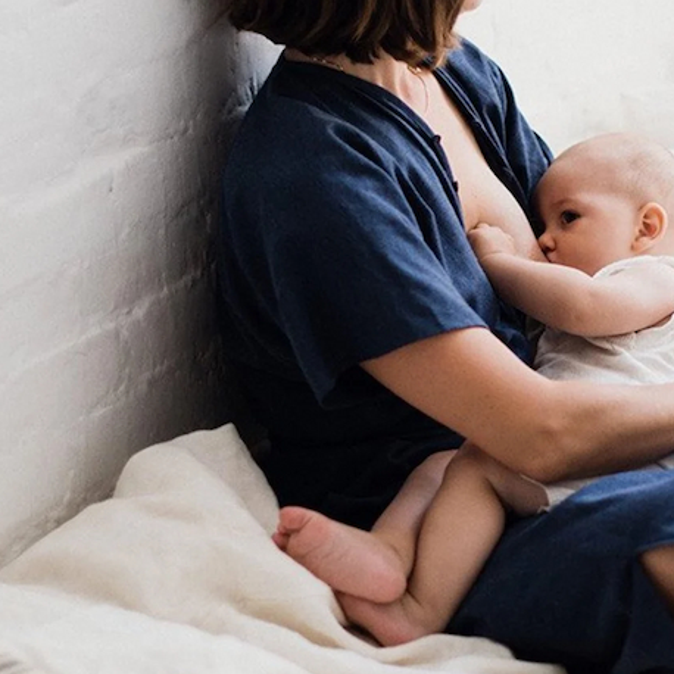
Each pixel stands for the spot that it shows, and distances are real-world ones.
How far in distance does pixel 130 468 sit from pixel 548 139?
1144 millimetres

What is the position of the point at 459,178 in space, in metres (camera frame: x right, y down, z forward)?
(0.13, -0.17, 1.70)

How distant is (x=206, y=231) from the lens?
1722 millimetres

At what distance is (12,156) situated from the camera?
1431mm

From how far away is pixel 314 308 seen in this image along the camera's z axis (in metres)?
1.46

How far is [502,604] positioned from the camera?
1.44m

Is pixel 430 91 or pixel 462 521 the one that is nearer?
pixel 462 521

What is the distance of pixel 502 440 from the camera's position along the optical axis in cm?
145

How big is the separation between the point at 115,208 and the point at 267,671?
1.67 feet

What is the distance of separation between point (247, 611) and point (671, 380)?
510 mm

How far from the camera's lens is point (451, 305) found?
4.70 feet

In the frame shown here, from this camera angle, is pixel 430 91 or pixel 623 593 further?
pixel 430 91

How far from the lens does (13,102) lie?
4.66ft

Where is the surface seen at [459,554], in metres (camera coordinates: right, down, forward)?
(0.11, 0.20, 1.48)

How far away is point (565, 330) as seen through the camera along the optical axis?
161 centimetres

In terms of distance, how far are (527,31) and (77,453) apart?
1119 mm

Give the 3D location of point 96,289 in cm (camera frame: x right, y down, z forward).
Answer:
(-24, -5, 157)

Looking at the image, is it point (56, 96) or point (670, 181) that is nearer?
point (56, 96)

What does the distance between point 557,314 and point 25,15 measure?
1.95 feet

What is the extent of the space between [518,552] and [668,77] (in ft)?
5.26

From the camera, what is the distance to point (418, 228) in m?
1.51
